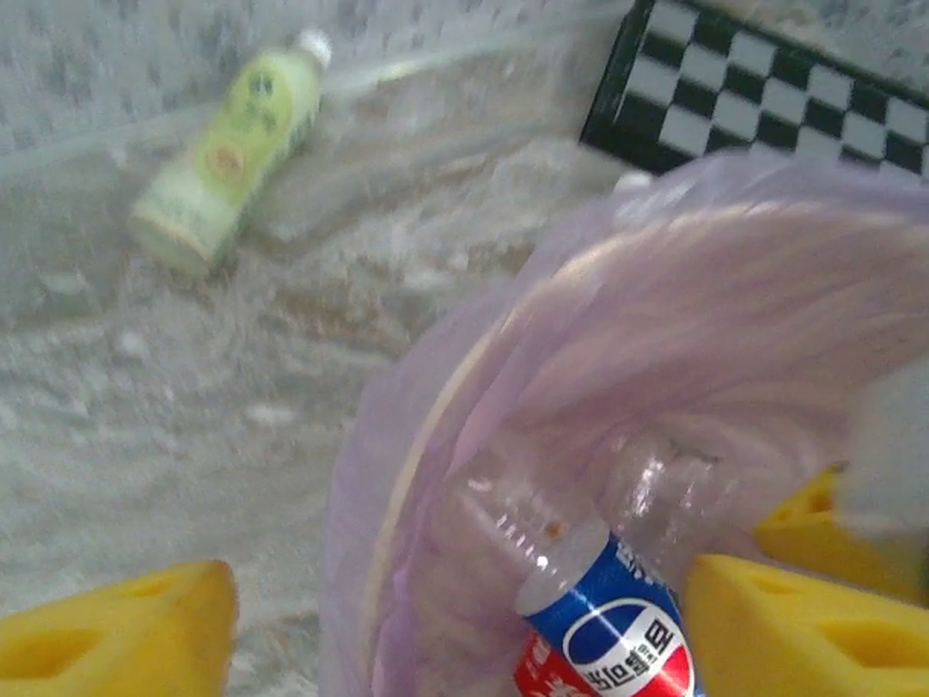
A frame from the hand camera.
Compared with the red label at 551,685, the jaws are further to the left in the image.
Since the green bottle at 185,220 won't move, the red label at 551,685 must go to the left in the image to meet it.
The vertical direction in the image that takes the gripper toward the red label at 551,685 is down.
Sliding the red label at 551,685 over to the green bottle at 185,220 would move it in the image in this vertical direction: up.
